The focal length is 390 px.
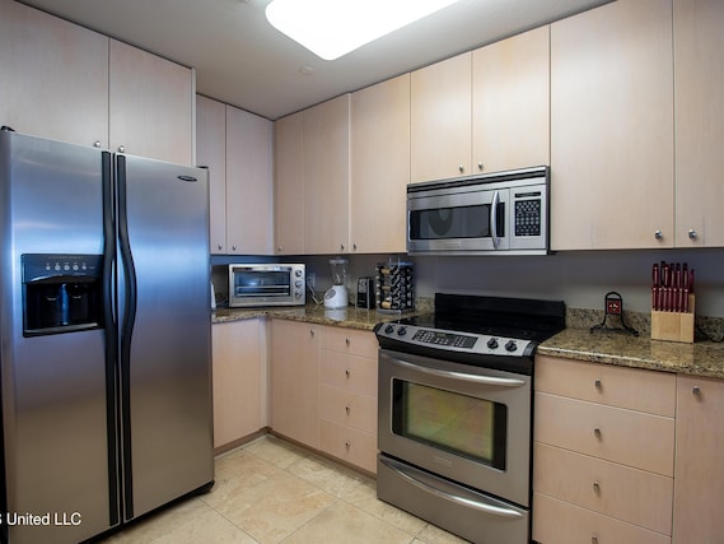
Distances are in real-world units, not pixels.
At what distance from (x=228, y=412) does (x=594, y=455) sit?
83.3 inches

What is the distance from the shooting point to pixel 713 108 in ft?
4.72

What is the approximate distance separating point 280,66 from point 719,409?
2.63m

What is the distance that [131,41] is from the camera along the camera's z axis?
212cm

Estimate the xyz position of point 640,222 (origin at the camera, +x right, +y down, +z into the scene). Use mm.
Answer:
(1191, -212, 1605)

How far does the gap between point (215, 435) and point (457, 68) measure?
2656 millimetres

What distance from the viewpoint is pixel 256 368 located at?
2.74 m

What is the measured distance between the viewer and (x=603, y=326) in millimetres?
1925

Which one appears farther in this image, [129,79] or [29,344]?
[129,79]

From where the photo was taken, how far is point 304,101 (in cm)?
284

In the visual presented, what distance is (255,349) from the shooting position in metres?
2.72

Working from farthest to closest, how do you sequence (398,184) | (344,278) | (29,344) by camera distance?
(344,278) → (398,184) → (29,344)

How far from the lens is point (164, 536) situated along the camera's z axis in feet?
6.13

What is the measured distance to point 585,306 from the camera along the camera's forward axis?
79.9 inches

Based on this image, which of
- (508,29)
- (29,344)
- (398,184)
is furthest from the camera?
(398,184)

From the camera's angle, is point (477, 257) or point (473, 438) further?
point (477, 257)

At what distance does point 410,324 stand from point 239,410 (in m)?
1.39

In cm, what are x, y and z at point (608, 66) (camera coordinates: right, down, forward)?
(109, -90, 166)

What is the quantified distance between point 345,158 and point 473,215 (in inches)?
41.7

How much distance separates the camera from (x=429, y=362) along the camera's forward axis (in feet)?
6.23

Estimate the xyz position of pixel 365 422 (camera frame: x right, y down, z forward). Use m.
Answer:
(0.03, 0.87, 2.25)

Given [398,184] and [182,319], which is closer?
[182,319]

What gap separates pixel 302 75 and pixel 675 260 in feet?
7.58
